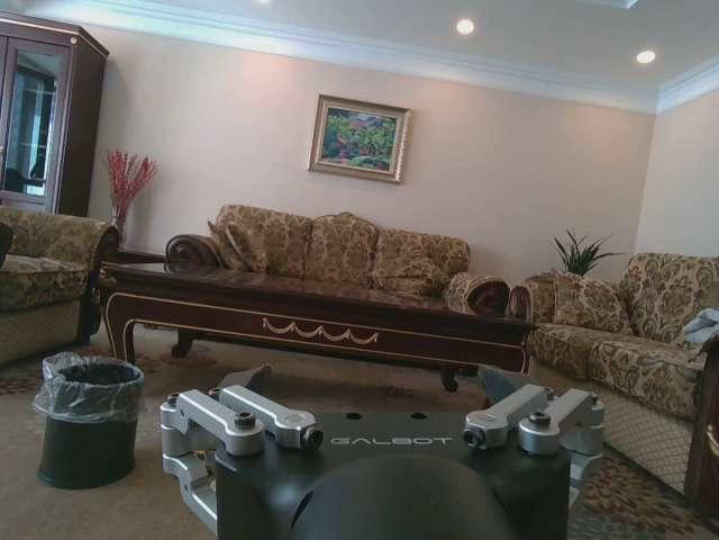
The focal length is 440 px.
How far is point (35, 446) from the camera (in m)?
1.250
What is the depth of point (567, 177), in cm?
385.4
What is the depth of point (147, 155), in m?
3.680
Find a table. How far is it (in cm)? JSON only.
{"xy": [316, 316], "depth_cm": 170.5}
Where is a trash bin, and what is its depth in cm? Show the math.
Position in the image: (91, 420)
Opposite edges: (77, 487), (93, 357)
Span in the image = sqrt((93 - 77)**2 + (487 - 357)**2) = 131 px
Real span ~ 34.2 cm
Depth = focal length * real span / span in the image = 440 * 34.2 / 131 = 114.9 cm
